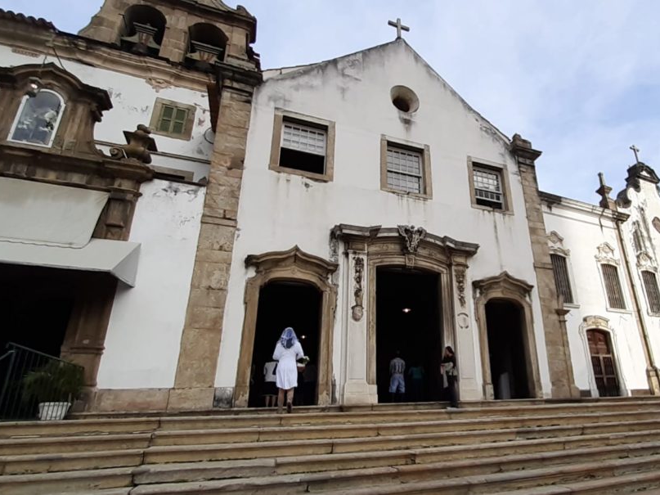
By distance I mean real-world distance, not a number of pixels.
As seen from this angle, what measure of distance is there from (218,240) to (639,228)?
61.5 ft

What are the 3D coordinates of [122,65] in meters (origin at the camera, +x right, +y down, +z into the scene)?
(-6.84, -5.99, 12.77)

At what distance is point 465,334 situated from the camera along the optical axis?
9.37 m

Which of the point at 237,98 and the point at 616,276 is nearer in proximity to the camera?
the point at 237,98

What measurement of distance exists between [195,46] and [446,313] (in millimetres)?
14055

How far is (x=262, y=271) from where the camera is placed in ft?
27.4

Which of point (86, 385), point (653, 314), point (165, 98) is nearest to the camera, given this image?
point (86, 385)

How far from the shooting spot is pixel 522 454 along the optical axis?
5329 millimetres

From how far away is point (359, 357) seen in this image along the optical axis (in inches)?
332

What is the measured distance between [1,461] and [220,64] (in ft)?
29.0

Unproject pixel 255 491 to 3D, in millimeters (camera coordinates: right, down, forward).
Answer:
(-767, 2513, 3975)

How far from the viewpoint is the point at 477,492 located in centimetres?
428

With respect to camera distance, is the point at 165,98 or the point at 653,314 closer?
the point at 165,98

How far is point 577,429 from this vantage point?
6248 millimetres

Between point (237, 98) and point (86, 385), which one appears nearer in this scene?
point (86, 385)

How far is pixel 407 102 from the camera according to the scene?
12015mm

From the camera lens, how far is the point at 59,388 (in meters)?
6.09

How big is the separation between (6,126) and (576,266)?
59.4ft

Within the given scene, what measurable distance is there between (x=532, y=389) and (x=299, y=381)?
19.9ft

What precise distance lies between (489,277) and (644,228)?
12.9 meters

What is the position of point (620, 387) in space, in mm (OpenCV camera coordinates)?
(10524, 5064, 13747)

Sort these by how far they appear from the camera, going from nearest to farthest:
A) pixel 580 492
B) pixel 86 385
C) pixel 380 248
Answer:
pixel 580 492 < pixel 86 385 < pixel 380 248

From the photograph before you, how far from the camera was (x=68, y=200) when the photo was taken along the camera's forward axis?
25.0 feet
